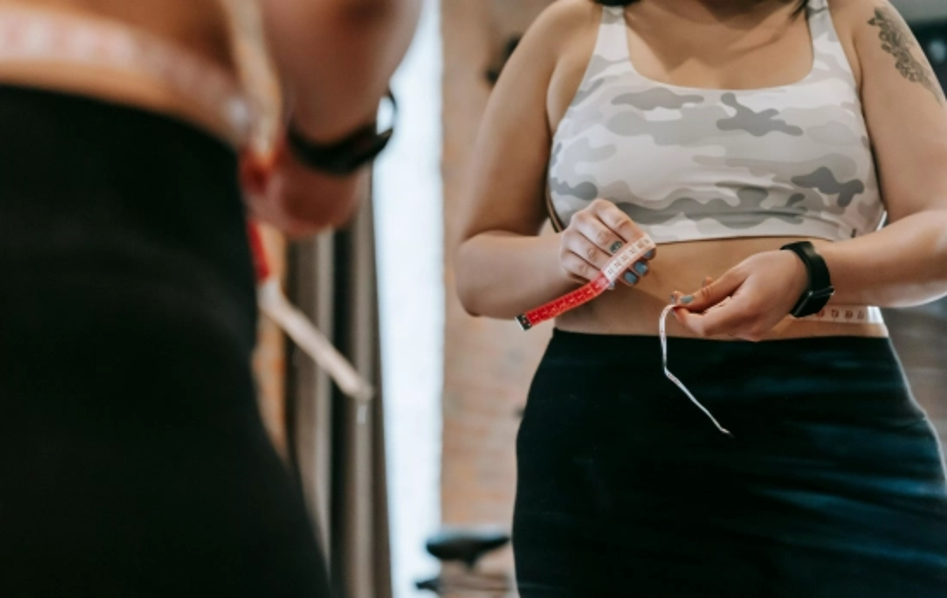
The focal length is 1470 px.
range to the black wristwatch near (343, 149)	952 mm
